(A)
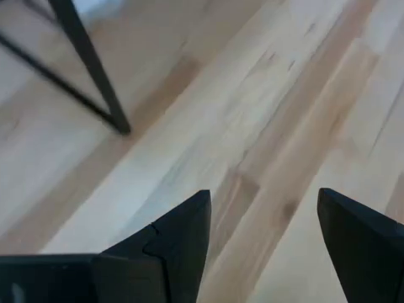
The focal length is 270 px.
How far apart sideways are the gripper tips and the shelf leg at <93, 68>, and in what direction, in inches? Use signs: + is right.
-4.1
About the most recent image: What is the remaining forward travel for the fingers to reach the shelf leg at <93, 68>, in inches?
3.4
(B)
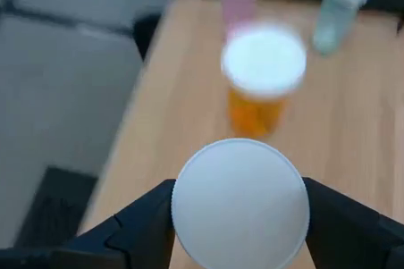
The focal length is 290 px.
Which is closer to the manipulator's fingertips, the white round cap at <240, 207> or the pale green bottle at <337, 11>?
white round cap
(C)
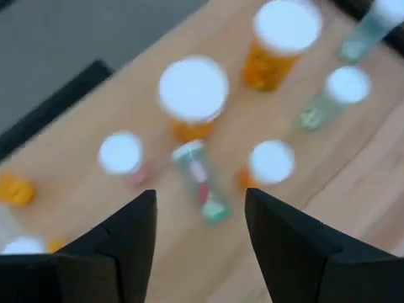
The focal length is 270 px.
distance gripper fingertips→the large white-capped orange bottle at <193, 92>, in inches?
3.4
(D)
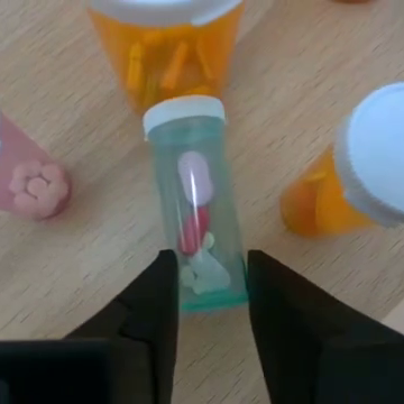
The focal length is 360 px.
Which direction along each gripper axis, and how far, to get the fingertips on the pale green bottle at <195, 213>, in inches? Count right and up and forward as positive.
(-0.2, +0.7, -0.1)
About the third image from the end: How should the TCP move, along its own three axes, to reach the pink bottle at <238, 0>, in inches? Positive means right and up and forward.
(+0.4, +3.1, +4.7)
